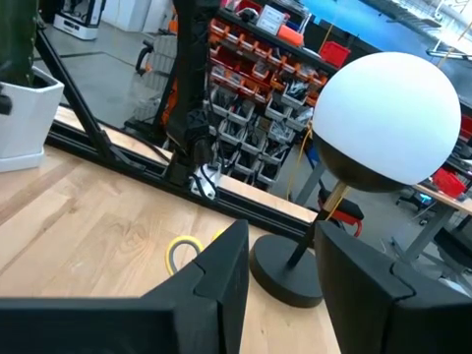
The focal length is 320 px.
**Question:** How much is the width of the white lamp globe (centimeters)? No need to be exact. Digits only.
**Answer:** 18

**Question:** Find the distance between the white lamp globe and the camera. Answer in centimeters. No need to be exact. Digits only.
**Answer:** 40

